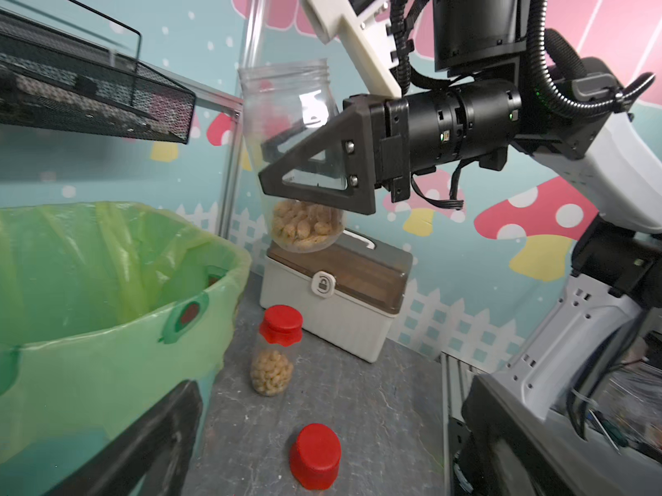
Prompt: Camera distance of the red lid at (315, 455)?
Response: The depth is 376 mm.

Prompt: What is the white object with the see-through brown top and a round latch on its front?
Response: a storage box

Prompt: Is the point at (193, 141) at less than 2000 mm from the camera? (Y/N)
Response: Y.

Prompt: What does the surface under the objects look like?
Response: It is a flat, dark grey surface with a slightly mottled look.

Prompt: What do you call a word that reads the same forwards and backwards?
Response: a palindrome

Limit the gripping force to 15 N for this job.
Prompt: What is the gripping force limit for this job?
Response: 15 N

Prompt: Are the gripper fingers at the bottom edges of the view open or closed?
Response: The gripper is open, with its two fingers spread wide apart.

